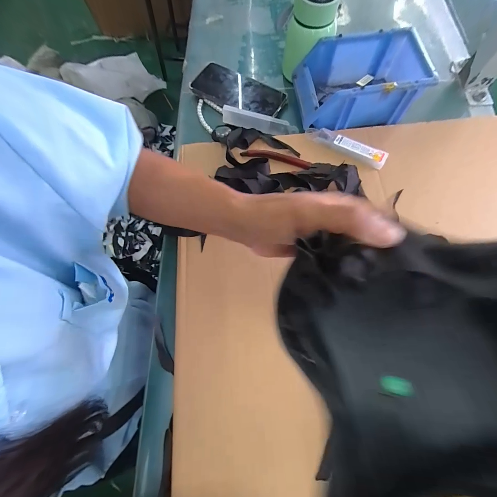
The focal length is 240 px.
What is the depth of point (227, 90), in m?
0.403
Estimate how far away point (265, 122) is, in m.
0.370
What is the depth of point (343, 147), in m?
0.352
